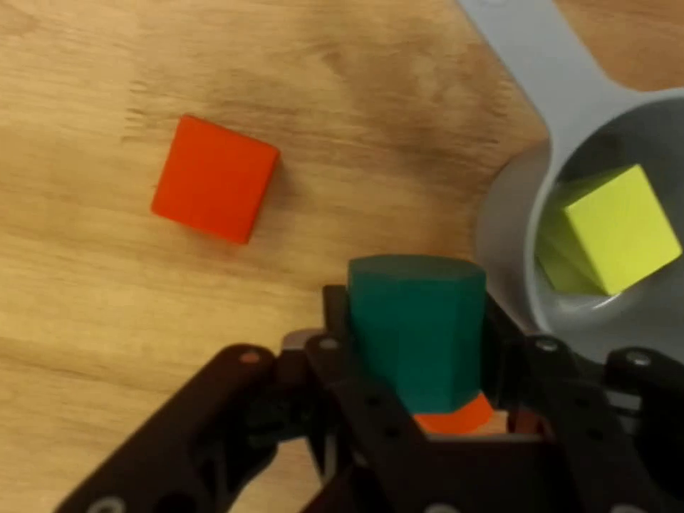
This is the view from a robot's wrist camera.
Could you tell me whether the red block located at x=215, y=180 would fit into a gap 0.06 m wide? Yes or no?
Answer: yes
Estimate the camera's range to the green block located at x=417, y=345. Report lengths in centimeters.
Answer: The camera is 13.5 cm from the green block located at x=417, y=345.
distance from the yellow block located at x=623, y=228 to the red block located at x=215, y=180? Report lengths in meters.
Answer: approx 0.130 m
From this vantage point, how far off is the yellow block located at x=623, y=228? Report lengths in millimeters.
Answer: It's 167 mm away.
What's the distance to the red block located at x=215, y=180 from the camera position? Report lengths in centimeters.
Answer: About 16.3 cm.
